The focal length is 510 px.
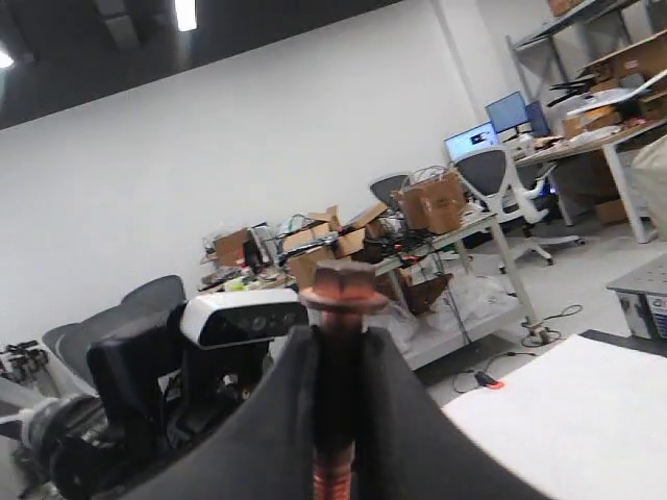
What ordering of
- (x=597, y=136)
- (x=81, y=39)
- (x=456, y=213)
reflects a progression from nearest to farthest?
(x=456, y=213) → (x=597, y=136) → (x=81, y=39)

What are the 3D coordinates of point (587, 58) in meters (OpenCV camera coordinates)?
(2.229, -1.506, 4.604)

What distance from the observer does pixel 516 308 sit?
2.34 meters

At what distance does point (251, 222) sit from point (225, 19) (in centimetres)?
144.3

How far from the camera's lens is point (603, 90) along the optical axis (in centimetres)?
336.4

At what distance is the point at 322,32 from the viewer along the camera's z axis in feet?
12.59

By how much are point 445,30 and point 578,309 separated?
264.3 cm

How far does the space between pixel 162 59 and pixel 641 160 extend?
3.01 m

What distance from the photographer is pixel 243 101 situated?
3.65 m

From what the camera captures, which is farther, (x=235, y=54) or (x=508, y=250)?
(x=235, y=54)

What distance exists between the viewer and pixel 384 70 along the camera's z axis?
397.2 cm

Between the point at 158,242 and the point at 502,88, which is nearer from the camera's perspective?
the point at 158,242

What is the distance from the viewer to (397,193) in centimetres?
252.8

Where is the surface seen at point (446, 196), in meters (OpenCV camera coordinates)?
(0.498, -0.140, 2.355)

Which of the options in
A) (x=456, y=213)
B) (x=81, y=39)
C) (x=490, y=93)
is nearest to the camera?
(x=456, y=213)

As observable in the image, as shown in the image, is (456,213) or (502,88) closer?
(456,213)

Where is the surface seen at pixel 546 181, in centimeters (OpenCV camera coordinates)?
(136.2, -29.4, 335.5)

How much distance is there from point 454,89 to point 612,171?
1605 mm

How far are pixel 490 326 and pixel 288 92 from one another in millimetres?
2283

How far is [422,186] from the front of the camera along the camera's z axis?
2.37 meters

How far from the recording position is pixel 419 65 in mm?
4067

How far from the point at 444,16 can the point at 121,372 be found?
4.38 metres

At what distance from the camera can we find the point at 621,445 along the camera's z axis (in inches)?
21.01
